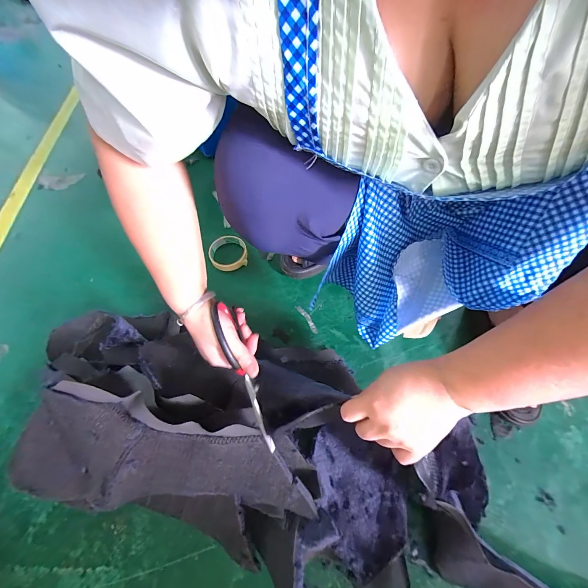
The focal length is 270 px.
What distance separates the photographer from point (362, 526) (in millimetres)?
378

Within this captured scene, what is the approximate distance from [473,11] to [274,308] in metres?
0.50

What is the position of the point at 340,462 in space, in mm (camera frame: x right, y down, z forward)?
(72, 261, 424)

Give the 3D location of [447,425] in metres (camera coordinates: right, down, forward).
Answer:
(0.142, 0.121, 0.253)

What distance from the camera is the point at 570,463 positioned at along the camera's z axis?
0.46 m

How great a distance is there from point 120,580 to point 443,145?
2.172ft

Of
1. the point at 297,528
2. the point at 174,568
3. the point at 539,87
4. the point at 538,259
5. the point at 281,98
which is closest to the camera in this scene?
the point at 539,87

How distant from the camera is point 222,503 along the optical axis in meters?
0.39

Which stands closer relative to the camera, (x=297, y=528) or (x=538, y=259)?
(x=538, y=259)

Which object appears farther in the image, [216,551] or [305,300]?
[305,300]

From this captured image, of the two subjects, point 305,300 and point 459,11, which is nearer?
point 459,11

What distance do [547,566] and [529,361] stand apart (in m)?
0.43

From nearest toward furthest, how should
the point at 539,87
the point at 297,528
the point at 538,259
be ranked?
the point at 539,87 < the point at 538,259 < the point at 297,528

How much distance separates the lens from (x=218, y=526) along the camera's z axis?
39.7 cm

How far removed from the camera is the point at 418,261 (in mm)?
373

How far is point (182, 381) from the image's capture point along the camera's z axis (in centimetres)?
41.4

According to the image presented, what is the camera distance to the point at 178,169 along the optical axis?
1.021 feet

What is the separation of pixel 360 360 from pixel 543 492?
0.34m

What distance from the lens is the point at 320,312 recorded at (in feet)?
1.91

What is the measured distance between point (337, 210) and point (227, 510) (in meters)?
0.43

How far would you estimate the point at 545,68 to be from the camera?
12.9cm

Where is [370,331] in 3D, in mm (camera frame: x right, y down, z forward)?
(107, 52, 381)

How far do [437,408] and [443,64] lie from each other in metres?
0.26
